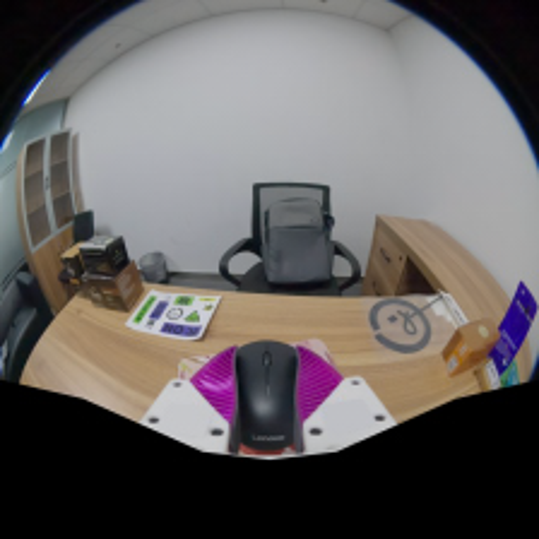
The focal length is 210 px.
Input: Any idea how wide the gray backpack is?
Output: 32.4 cm
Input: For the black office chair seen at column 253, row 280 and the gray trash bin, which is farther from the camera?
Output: The gray trash bin
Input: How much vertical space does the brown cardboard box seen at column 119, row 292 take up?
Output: 9.4 cm
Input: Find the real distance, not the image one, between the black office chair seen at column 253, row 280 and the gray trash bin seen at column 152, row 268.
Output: 117.8 cm
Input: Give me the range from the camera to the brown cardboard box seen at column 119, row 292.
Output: 38.6 cm
